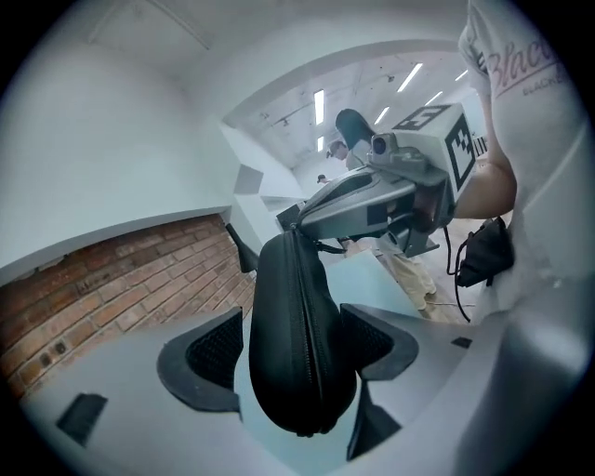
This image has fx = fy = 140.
Prompt: please estimate depth for the surface at [297, 257]
Reply in plain English.
Response: Somewhere near 10.3 cm.

Prompt: Report the depth value at the surface at [258, 245]. Reply in plain English.
Response: Looks like 104.9 cm.

Prompt: What's the depth to the surface at [378, 116]? Reply in plain English.
Response: Roughly 350.7 cm from the viewpoint.

